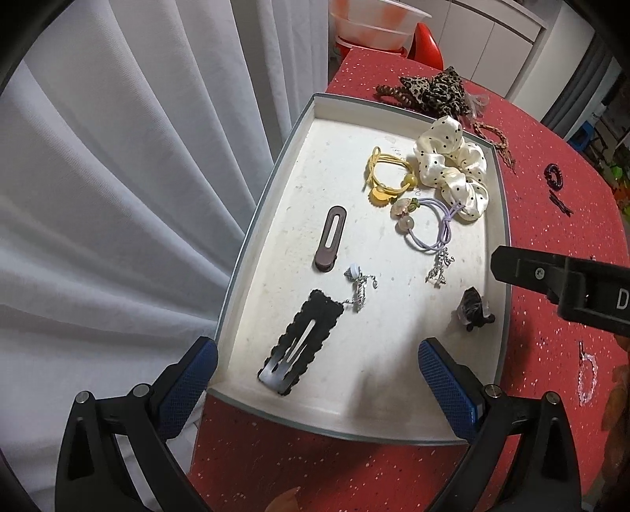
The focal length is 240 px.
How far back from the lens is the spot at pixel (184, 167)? I'd say 0.259 meters.
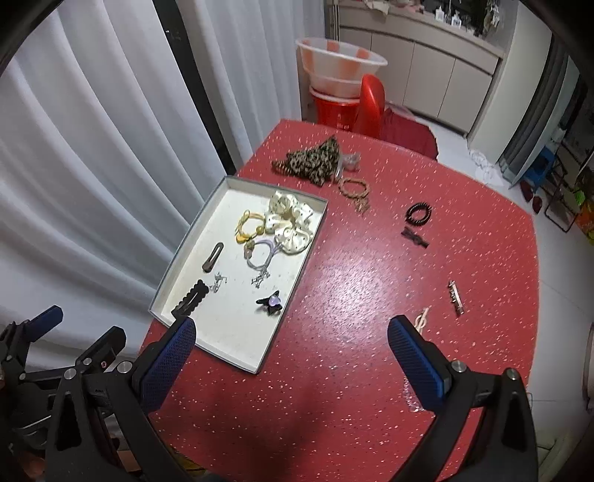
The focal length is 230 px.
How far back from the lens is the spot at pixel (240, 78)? I'd say 0.521 meters.
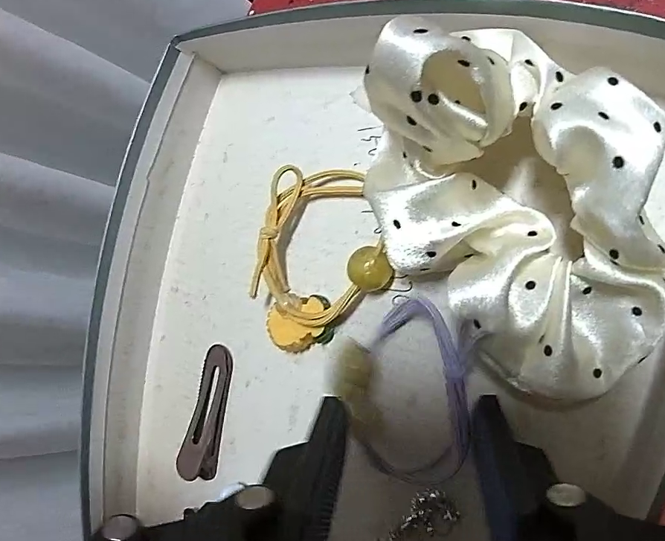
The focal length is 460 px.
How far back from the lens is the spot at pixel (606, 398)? I'd say 0.102 meters.
